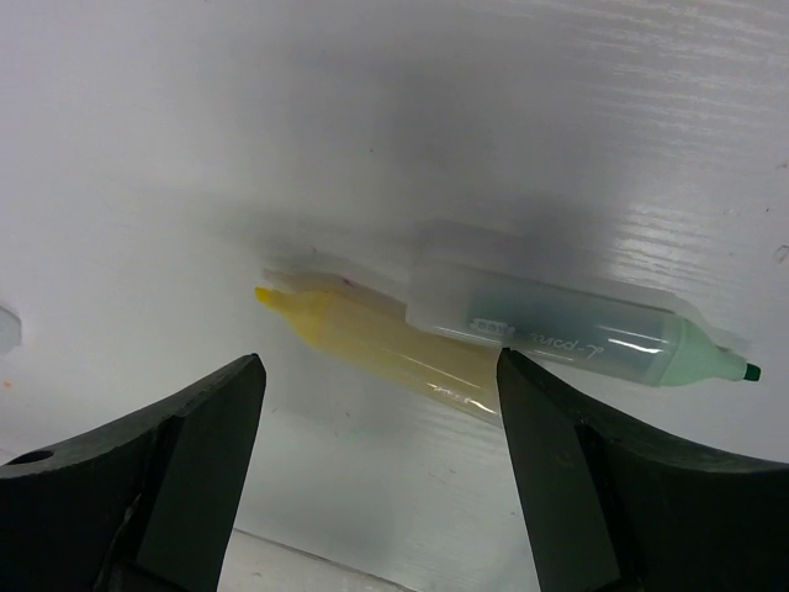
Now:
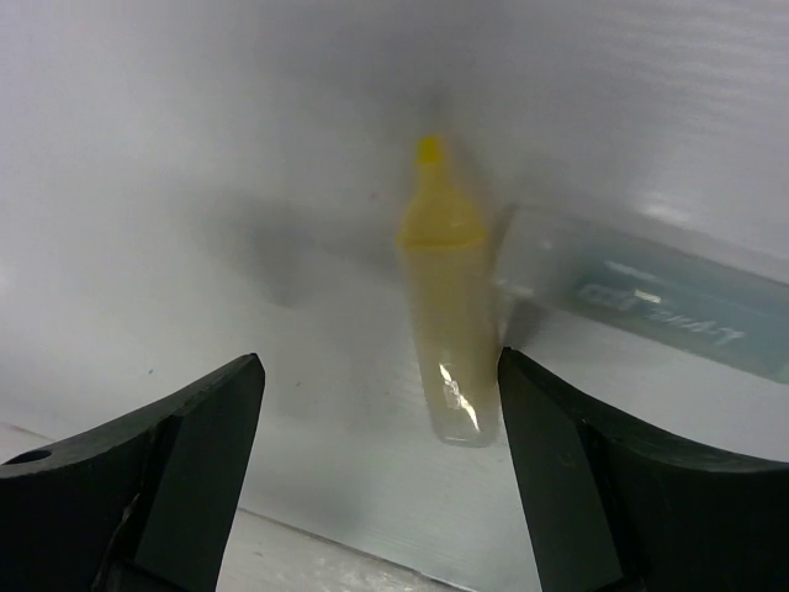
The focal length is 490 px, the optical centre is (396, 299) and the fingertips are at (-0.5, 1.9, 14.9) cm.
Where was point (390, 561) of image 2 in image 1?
[374, 576]
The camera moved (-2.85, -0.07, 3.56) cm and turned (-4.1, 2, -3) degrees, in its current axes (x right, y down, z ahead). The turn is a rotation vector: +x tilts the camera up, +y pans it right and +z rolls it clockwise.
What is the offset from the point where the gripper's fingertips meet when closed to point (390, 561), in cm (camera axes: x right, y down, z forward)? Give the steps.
Same point in image 1: (374, 576)
Lens distortion: small
Corrected for the turn = (374, 576) rotated by (4.1, -2, 3) degrees = (345, 530)
Parallax in x = 345 - 390 = -45 px
Pixels from centre = 345 - 396 = -51 px
Depth = (focal length * move right - pixels from centre * move ahead) / parallax = (490 * (-2.85) - (-51) * 3.56) / (-45) = (-1396.5 - (-181.56)) / (-45) = -1214.94 / (-45) = 27.0 cm
Right of the camera: about -0.4 cm
Down from the camera: about 14.6 cm
Offset = (right, down, depth) - fingertips = (-0.4, 14.6, 27.0) - (-0.5, 1.9, 14.9) = (0.1, 12.7, 12.1) cm
Between the fingers? no
